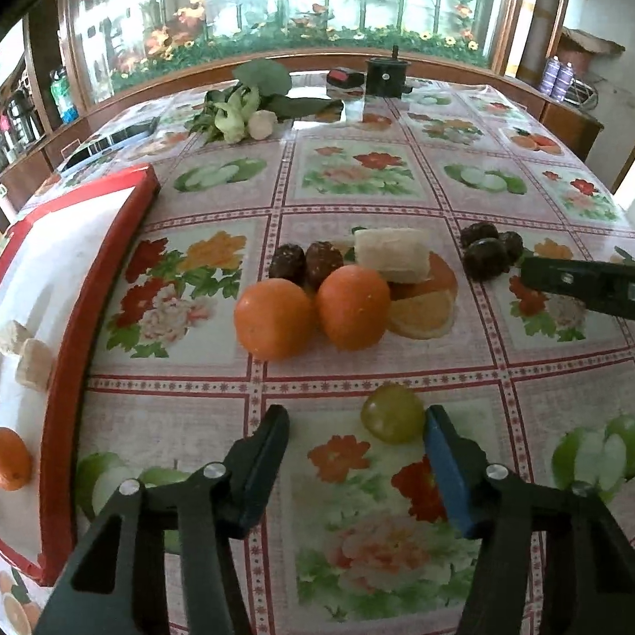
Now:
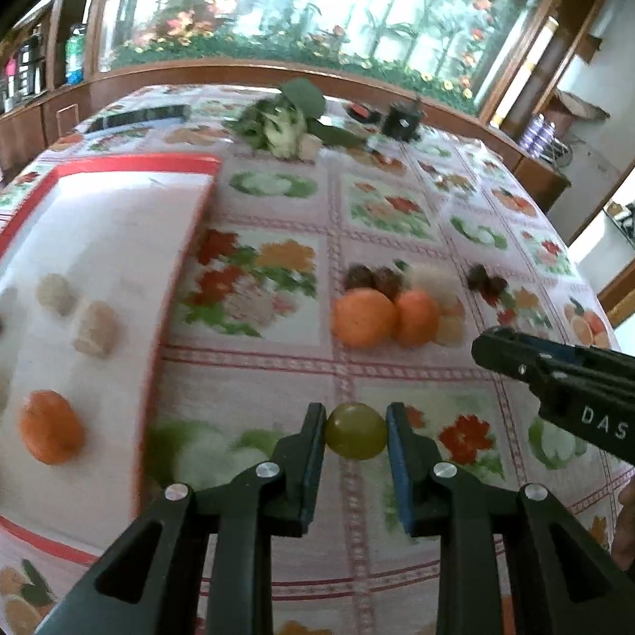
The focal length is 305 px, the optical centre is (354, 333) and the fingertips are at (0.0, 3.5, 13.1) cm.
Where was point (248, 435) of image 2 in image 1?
[149, 470]
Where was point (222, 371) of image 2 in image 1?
[131, 399]
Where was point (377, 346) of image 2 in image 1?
[304, 353]
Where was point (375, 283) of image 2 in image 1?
[305, 266]
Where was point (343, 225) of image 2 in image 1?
[288, 199]
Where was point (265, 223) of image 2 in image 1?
[199, 219]
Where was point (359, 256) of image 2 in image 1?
[303, 234]
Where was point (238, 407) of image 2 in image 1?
[142, 439]
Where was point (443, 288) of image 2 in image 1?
[406, 255]
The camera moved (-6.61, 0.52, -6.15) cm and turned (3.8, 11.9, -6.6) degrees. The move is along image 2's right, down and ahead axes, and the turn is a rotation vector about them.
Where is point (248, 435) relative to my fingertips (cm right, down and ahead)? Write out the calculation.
Same point in image 1: (149, 470)
Lens distortion: too large to triangulate
Depth ~ 14.0 cm
Right of the camera ~ -5.3 cm
Down from the camera ~ 5.1 cm
From the fingertips = (right, down, depth) - fingertips = (-5.3, 5.1, 14.0) - (0.0, 3.5, 13.1) = (-5.3, 1.6, 0.9) cm
Between the fingers? no
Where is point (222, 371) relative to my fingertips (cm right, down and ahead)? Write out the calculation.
Same point in image 1: (131, 399)
Lens distortion: too large to triangulate
Depth ~ 15.4 cm
Right of the camera ~ -7.2 cm
Down from the camera ~ 2.1 cm
From the fingertips = (right, down, depth) - fingertips = (-7.2, 2.1, 15.4) - (0.0, 3.5, 13.1) = (-7.2, -1.4, 2.3) cm
Between the fingers? no
